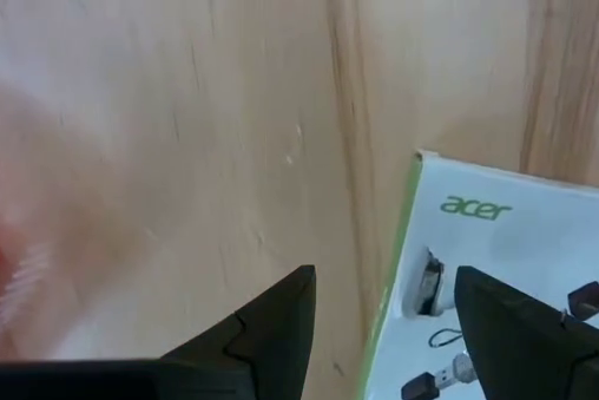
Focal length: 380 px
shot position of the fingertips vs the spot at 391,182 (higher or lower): lower
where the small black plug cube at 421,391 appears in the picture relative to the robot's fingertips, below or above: below
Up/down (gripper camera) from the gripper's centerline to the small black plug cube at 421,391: down
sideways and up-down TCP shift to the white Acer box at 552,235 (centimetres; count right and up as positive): (6, 0)
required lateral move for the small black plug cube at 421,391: right
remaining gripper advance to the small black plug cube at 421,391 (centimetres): 3
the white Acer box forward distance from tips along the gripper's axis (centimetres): 3
